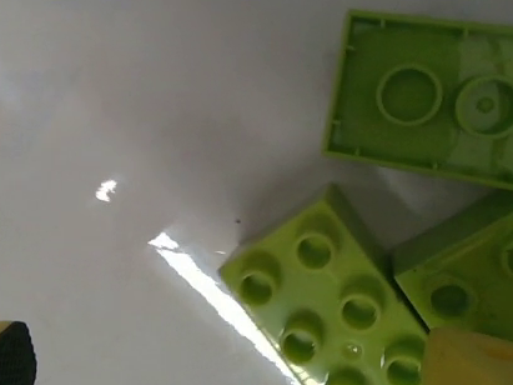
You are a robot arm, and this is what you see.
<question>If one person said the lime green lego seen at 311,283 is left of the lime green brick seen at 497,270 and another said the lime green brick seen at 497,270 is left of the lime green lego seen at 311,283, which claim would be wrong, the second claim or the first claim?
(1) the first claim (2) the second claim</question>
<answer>(2)</answer>
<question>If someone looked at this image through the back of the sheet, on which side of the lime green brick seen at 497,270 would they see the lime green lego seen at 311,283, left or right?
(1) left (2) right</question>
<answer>(2)</answer>
